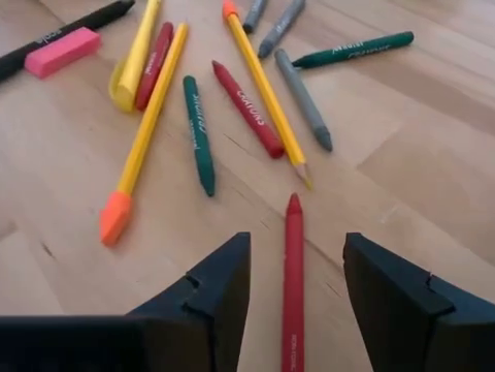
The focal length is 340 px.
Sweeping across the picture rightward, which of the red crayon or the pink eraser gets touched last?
the red crayon
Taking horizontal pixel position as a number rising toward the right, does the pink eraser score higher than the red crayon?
no
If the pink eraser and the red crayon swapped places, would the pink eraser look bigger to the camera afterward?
yes
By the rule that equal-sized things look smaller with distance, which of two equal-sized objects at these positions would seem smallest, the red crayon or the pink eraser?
the pink eraser
